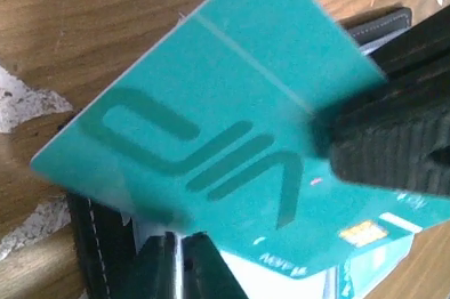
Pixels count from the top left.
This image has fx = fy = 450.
In the wrist cam view, is the teal card near (x=206, y=138) up or down from where the gripper points, and by how much (centimetres)? Answer in JSON. Use signs: + is down.
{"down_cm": -3.3}

Which side of the fingers is the teal card near (x=206, y=138) on, and how far over (centimetres)? Answer in JSON. Positive means right.
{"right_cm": 0.5}

